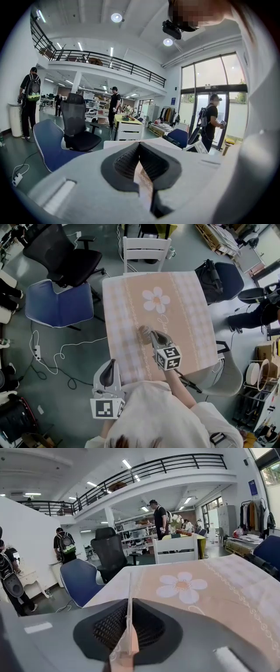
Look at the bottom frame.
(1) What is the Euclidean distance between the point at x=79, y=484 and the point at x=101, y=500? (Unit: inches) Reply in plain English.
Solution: The distance separating the point at x=79, y=484 and the point at x=101, y=500 is roughly 129.1 inches.
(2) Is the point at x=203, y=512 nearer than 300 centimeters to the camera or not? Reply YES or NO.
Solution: NO
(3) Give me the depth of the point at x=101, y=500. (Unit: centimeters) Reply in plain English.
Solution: The distance from the camera to the point at x=101, y=500 is 299.8 centimeters.
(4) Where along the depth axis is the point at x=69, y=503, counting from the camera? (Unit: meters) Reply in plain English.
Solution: The point at x=69, y=503 is at a depth of 3.471 meters.
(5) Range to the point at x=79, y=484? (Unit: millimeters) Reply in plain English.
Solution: The point at x=79, y=484 has a depth from the camera of 3695 millimeters.
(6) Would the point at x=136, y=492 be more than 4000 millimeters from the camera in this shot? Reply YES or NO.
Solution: NO
